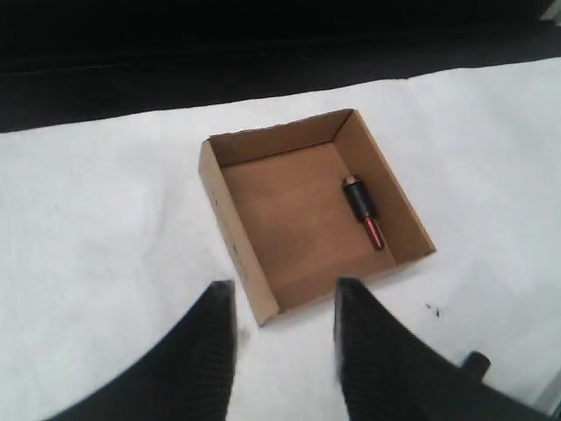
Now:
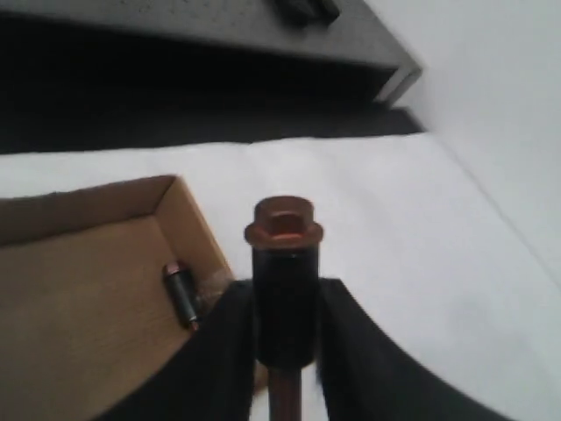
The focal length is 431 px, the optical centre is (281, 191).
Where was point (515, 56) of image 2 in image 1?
out of view
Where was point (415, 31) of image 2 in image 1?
out of view
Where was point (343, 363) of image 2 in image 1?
on the gripper
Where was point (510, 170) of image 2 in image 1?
out of view
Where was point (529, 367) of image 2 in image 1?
out of view
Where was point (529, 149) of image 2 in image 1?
out of view
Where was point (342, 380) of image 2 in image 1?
on the gripper
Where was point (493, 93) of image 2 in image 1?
out of view
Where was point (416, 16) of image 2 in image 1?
out of view
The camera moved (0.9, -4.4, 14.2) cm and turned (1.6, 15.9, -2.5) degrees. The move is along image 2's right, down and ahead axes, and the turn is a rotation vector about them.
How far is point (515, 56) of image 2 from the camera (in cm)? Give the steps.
Match in image 1: out of view, so can't triangulate
Depth by eye ~ 55.9 cm
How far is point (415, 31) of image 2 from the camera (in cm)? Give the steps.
Match in image 1: out of view, so can't triangulate
Depth by eye ~ 64.3 cm
